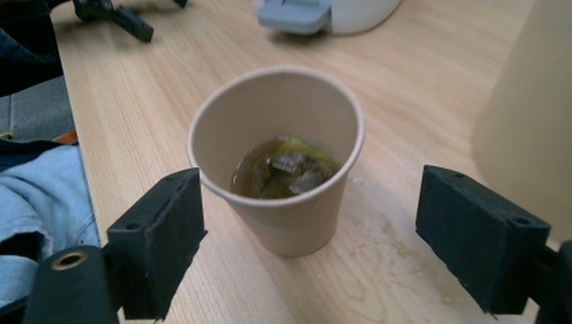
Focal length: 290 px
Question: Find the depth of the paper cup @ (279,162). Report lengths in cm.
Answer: 16.0 cm

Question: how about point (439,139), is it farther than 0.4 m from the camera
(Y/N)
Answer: N

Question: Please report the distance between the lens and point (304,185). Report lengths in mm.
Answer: 150 mm

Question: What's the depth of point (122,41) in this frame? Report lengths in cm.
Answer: 35.1 cm

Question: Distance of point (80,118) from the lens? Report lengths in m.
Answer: 0.271 m

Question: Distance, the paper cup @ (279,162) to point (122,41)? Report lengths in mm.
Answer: 309 mm

